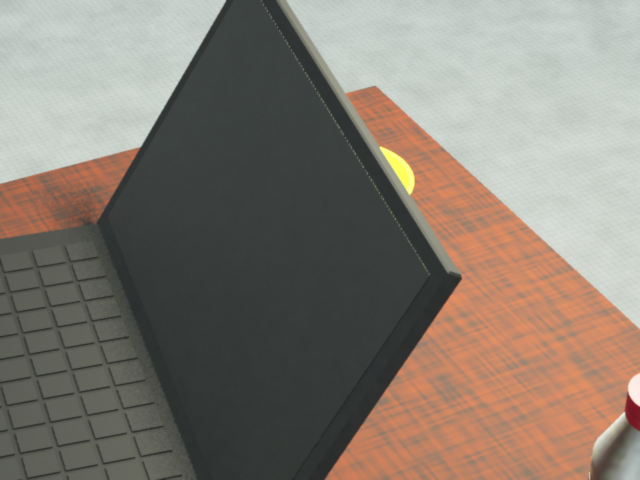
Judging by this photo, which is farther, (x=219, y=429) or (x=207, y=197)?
(x=207, y=197)

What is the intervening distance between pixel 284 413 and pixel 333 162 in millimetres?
123

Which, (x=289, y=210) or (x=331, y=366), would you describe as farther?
(x=289, y=210)

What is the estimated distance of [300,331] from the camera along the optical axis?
0.879 meters

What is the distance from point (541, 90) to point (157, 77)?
50.2 centimetres

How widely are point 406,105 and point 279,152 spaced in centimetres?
146.7

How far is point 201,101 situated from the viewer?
3.374ft

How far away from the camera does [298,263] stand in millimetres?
897

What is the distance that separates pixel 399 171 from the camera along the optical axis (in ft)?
3.751

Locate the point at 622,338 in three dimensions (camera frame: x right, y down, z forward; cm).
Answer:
(16.9, 5.5, 103.9)

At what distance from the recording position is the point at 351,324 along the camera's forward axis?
84.5 centimetres

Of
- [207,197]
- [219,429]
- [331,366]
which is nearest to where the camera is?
[331,366]

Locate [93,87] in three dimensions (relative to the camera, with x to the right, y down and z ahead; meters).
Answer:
(-0.293, -0.197, 2.413)

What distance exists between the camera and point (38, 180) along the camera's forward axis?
1151 millimetres

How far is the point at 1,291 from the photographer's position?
103.7cm

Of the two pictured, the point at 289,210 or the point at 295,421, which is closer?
the point at 295,421

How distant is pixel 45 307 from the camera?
1028mm

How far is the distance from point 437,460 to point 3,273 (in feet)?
0.903

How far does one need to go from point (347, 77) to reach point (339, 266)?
160.0cm

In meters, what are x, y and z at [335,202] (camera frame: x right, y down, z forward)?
(0.007, -0.018, 0.885)

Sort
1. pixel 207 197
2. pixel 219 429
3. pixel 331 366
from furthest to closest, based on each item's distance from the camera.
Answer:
1. pixel 207 197
2. pixel 219 429
3. pixel 331 366

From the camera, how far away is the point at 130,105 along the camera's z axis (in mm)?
2379

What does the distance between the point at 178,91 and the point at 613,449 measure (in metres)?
0.366
